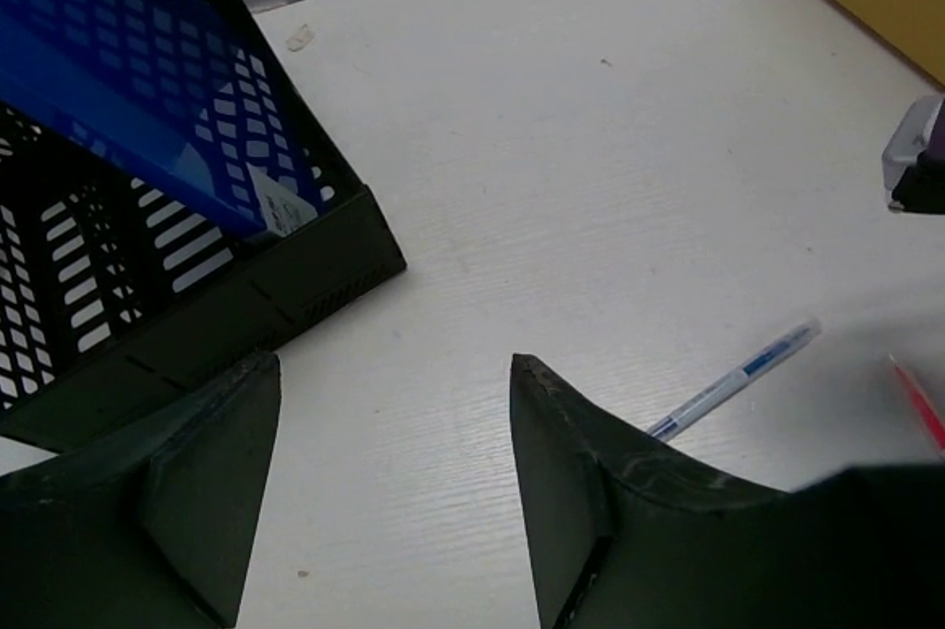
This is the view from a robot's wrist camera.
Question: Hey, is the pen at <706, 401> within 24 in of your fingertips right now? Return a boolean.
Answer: True

